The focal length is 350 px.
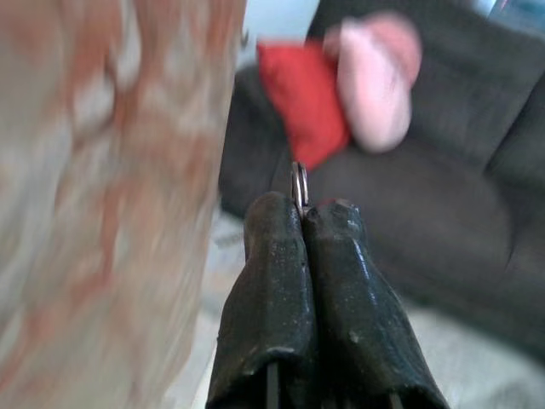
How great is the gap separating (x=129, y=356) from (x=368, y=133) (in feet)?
2.466

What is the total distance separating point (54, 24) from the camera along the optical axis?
0.449ft

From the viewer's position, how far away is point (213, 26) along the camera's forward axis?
0.248 metres

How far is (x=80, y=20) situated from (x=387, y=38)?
97.0cm

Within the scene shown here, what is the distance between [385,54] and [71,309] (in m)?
0.931

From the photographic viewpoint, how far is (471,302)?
970 millimetres

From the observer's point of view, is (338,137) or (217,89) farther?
(338,137)

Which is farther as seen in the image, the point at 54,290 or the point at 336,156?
the point at 336,156

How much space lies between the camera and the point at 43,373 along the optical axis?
0.214 m

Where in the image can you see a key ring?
(298, 182)

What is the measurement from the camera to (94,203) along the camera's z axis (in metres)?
0.197

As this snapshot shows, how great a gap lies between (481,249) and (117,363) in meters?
0.854

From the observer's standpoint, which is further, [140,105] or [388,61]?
[388,61]

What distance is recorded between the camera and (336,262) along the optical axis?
0.065 m

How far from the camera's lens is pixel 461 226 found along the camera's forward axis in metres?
0.867

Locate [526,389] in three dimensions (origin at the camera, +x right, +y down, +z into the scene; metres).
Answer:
(0.711, 0.526, 0.972)

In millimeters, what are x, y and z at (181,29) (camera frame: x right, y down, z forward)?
(-58, -109, 215)

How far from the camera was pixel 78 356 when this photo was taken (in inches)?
9.56
